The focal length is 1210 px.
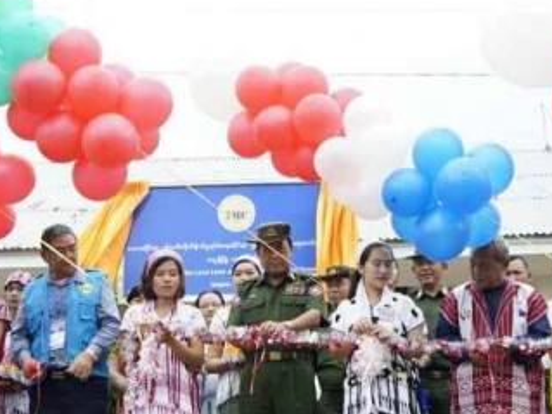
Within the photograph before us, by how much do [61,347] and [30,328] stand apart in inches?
10.3

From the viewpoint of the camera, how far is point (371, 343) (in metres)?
5.54

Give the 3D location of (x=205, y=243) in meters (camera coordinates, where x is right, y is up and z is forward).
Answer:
(-0.61, -0.31, 10.28)

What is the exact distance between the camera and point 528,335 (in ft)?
18.6

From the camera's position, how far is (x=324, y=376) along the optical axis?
6.65 meters

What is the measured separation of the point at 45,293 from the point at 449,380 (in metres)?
2.27

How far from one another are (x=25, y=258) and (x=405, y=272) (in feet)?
12.0

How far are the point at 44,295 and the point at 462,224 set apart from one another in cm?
207

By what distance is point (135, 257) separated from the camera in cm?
1020

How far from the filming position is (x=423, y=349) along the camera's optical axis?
559 centimetres

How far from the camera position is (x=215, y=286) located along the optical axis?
33.3 ft

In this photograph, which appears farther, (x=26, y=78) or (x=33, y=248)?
(x=33, y=248)

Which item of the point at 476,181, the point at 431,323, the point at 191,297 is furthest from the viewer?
the point at 191,297

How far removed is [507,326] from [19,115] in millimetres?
2640

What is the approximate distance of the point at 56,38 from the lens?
6.07 metres

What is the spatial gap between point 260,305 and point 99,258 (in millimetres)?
4388

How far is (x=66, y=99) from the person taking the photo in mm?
6073

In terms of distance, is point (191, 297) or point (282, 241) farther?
point (191, 297)

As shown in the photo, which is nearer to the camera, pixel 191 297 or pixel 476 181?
pixel 476 181

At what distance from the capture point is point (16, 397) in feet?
21.1

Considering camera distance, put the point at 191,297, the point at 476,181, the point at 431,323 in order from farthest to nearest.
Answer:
the point at 191,297, the point at 431,323, the point at 476,181

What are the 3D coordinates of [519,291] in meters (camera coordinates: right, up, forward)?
(1.16, -0.40, 5.75)

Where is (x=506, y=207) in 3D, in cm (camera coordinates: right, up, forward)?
(232, 0, 1222)
